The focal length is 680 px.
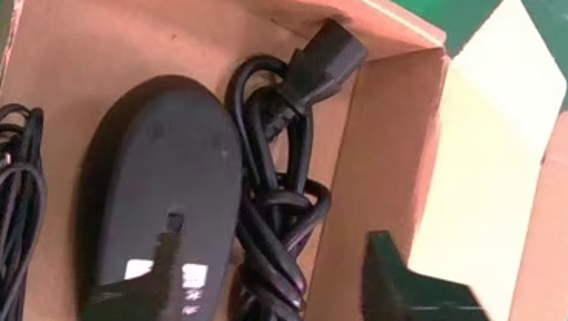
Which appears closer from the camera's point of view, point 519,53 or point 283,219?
point 283,219

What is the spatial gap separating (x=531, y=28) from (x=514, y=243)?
13.3 cm

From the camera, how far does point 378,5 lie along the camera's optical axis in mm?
283

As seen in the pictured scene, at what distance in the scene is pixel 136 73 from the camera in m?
0.267

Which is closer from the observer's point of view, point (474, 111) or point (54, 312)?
point (54, 312)

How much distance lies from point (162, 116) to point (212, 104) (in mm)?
23

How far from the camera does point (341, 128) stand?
333mm

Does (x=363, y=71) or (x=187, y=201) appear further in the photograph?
(x=363, y=71)

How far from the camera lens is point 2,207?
222 millimetres

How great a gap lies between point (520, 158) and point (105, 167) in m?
0.267

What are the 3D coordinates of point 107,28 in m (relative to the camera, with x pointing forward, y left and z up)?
(0.260, 0.068, 0.050)

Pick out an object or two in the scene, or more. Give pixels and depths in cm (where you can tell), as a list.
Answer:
- box [45, 97]: 24.4 cm
- black oval mouse [164, 204]: 24.9 cm
- thick black power cord [273, 227]

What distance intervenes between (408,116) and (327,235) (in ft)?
0.217

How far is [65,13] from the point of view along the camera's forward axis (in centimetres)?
24.9

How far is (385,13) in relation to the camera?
0.286 meters

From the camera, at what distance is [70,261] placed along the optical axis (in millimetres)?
248

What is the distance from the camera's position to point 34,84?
24.2cm

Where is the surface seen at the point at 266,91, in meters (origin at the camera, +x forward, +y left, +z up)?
(0.298, 0.008, 0.029)
